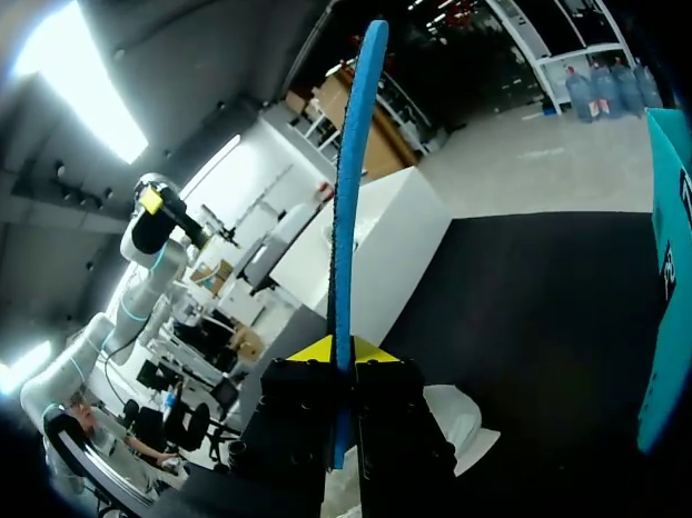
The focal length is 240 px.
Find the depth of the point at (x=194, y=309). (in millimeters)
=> 3710 millimeters or so.
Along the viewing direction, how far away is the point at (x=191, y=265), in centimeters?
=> Roughly 199.6 centimeters from the viewpoint.
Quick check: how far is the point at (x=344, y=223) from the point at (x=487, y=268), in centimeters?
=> They're about 32.2 centimeters apart.
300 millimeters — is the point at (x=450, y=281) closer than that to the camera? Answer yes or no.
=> No
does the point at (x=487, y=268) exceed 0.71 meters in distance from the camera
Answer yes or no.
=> No
